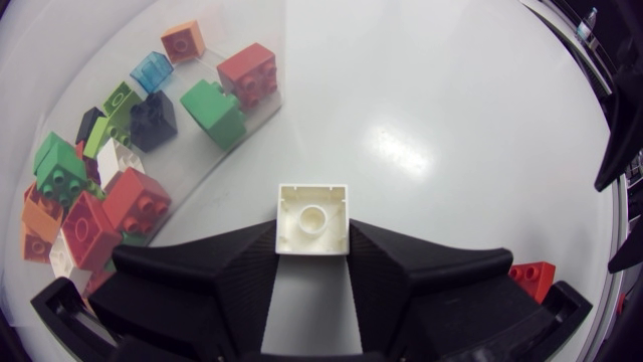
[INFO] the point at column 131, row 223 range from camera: 8.6 cm.
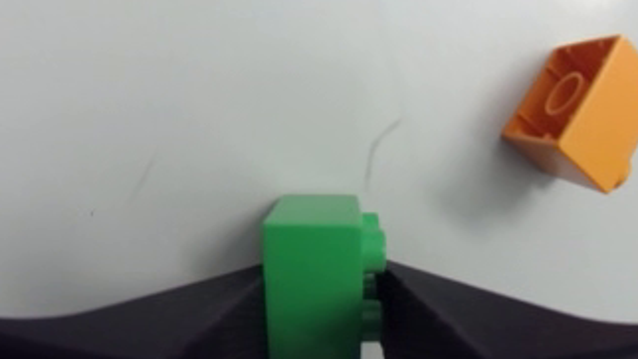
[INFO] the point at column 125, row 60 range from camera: 11.3 cm.
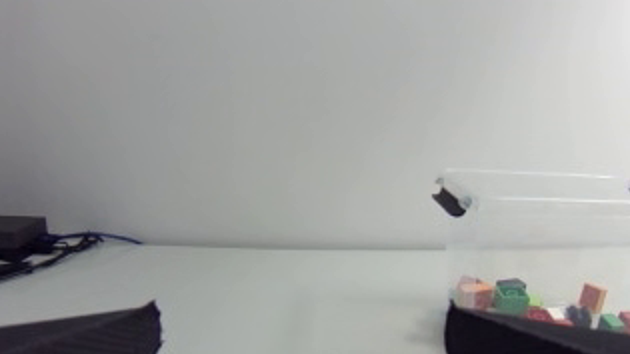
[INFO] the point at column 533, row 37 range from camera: 75.1 cm.
